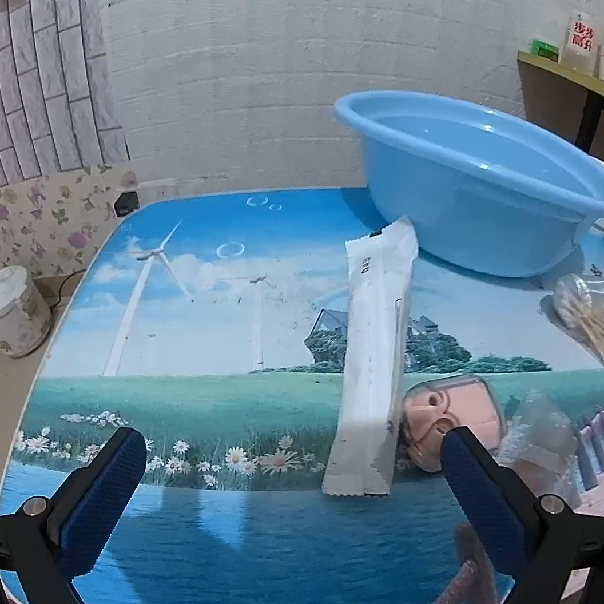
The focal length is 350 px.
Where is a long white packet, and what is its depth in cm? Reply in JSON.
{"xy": [362, 457], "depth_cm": 13.6}
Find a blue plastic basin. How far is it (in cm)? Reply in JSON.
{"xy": [495, 194], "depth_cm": 16.5}
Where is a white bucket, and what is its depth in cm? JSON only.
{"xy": [9, 308], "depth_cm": 75.7}
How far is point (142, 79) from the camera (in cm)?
57.2
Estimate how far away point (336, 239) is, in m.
0.27
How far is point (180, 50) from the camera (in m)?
0.53
